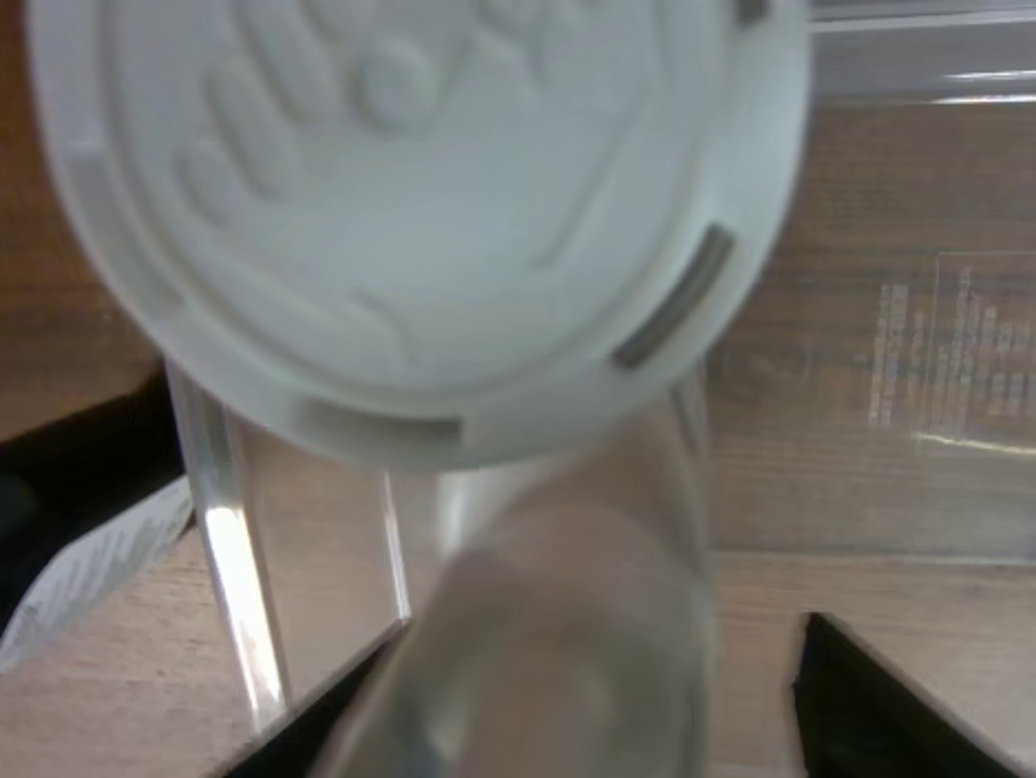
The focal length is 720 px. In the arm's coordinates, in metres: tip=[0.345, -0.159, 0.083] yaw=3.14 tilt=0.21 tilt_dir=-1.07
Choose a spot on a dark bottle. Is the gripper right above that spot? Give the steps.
Dark bottle: pixel (49, 516)
Where the gripper would land: (656, 435)
Error right in the picture ≈ -0.121 m
Error up in the picture ≈ -0.005 m
Picture right, in the arm's axes = (cos(yaw), sin(yaw)) = (cos(3.14), sin(3.14)) = (-1.000, 0.002)
Picture up, in the arm's axes = (-sin(yaw), cos(yaw)) = (-0.002, -1.000)
Move = error right × picture right + error up × picture up = -0.121 × (-1.000, 0.002) + (-0.005) × (-0.002, -1.000) = (0.121, 0.005) m
Target = tip + move = (0.345, -0.159) + (0.121, 0.005) = (0.466, -0.154) m
Length of the move = √(0.121² + 0.005²) = 0.121 m
Lined up (within 0.02 m)? 0.121 ≥ 0.02, so no
